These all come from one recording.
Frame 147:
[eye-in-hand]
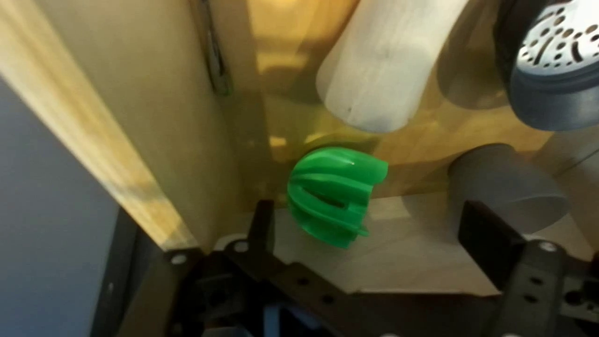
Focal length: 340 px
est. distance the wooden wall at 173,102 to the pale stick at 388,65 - 0.071 meters
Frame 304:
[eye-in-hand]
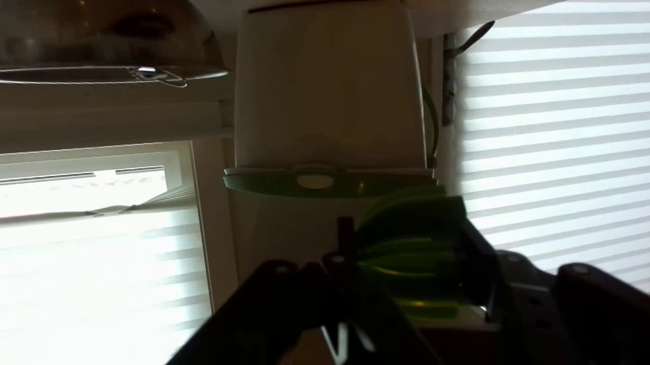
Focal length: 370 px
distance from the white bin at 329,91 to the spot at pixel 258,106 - 0.069 meters
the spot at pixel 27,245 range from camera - 0.466 meters
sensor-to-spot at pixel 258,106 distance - 0.339 meters
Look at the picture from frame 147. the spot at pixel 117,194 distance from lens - 0.082 meters
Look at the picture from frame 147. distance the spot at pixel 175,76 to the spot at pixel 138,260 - 0.089 meters
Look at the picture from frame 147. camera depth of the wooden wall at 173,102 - 0.100 meters
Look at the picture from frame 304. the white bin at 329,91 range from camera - 0.319 meters
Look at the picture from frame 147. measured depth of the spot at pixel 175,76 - 0.104 meters
